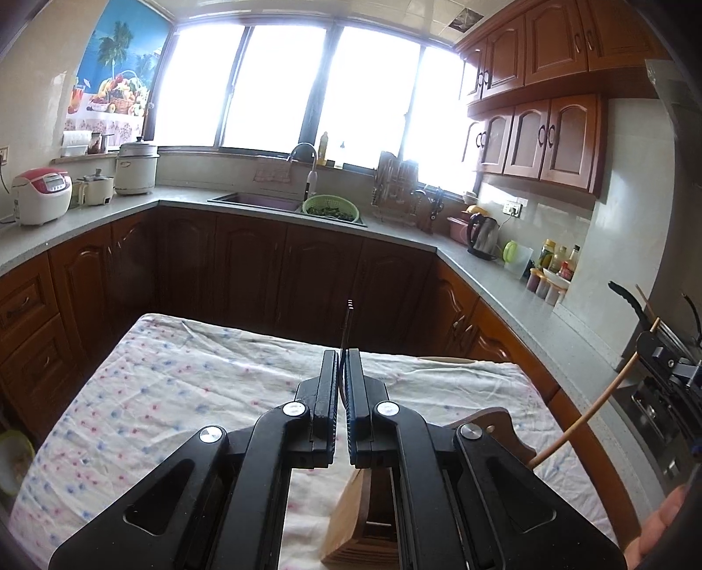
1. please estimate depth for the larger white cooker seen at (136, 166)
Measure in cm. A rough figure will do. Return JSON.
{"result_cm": 106}
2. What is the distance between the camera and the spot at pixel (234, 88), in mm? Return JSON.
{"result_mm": 1499}
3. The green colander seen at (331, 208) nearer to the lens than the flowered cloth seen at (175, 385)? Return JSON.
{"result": false}
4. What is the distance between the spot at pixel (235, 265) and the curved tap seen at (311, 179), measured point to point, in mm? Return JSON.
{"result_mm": 673}
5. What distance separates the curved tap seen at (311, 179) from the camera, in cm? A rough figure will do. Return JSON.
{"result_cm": 150}
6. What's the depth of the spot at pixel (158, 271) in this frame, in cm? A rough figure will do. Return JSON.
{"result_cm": 127}
